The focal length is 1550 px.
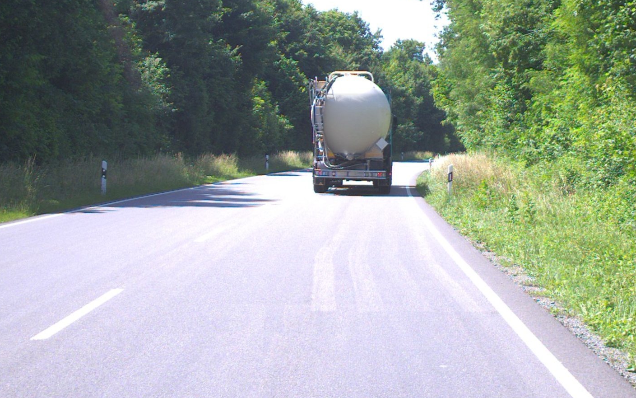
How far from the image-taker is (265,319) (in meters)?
13.6

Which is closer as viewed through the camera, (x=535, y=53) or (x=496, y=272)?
(x=496, y=272)

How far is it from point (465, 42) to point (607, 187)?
43.4 metres

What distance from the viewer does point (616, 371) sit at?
34.8 ft

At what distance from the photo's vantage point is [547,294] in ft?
54.1

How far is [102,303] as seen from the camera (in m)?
14.7

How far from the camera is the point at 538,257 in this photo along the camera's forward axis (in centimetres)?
2098

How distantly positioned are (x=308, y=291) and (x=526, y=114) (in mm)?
48191

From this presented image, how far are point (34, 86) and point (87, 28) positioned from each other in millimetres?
4655

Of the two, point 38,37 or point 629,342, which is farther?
point 38,37

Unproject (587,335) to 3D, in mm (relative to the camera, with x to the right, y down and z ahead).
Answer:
(2284, 1146, 13068)

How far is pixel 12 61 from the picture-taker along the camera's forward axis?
147 feet

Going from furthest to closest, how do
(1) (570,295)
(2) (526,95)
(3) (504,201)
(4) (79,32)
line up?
(2) (526,95) → (4) (79,32) → (3) (504,201) → (1) (570,295)

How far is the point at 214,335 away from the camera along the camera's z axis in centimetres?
1237

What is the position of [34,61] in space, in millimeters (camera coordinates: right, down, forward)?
(-8517, -4097, 46713)

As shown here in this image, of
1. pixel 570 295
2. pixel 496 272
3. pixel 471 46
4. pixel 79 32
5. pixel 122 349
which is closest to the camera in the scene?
pixel 122 349

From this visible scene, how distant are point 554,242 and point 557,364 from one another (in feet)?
41.4

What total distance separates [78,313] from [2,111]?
33628 mm

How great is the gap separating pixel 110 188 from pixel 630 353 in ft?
105

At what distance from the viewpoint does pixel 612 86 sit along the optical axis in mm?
42149

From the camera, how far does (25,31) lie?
48.2 m

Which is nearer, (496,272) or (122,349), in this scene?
(122,349)

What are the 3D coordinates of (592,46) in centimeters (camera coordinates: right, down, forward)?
(752, -414, 4212)
